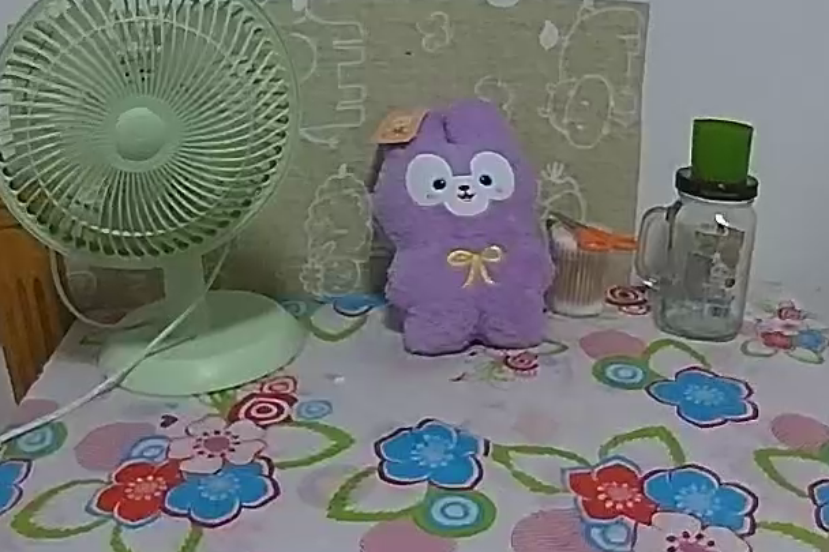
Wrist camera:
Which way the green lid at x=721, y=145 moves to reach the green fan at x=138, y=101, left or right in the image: left.
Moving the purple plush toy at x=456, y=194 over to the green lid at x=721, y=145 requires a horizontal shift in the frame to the right.
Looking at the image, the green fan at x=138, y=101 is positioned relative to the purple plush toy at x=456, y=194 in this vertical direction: up.
